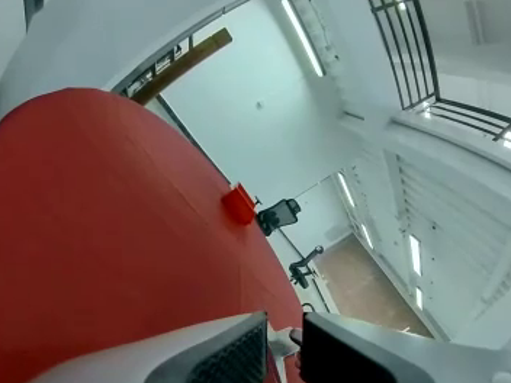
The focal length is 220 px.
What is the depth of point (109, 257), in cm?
22.7
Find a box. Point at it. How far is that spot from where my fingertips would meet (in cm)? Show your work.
Where the fingertips would meet: pixel (301, 313), depth: about 11.0 cm
Box: pixel (238, 205), depth: about 75.5 cm
Forward = object depth - fingertip depth = 75.5 - 11.0 = 64.5 cm
Right of the fingertips: about -17.4 cm
Down from the fingertips: about -7.9 cm
Total distance = sqrt(forward^2 + right^2 + down^2) = sqrt(64.5^2 + (-17.4)^2 + (-7.9)^2) = 67.3 cm
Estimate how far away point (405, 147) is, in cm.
237.1
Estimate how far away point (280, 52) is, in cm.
300.4
